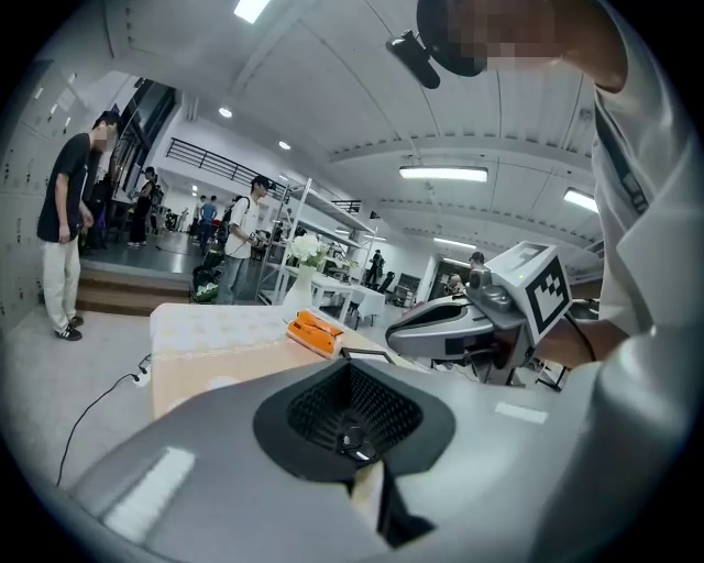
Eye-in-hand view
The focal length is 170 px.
Can you tell me whether the spot at x=341, y=175 or the spot at x=421, y=275 is closer to the camera?
1. the spot at x=341, y=175
2. the spot at x=421, y=275
=> 1.
For this photo, is the spot at x=347, y=159 or the spot at x=460, y=230 closer to the camera?
1. the spot at x=347, y=159
2. the spot at x=460, y=230
=> 1.
Now determine: the spot at x=279, y=338 or the spot at x=350, y=252, which is farther from the camera?
1. the spot at x=350, y=252
2. the spot at x=279, y=338
=> 1.
The spot at x=468, y=231 is how far from the camera?
1. 1.82 meters
2. 3.92 meters
3. 0.84 meters
=> 2.
Straight-line distance, the spot at x=421, y=275 to the spot at x=468, y=231?
1. 0.17 meters
2. 0.83 meters
3. 1.82 meters
4. 0.38 meters
=> 3.
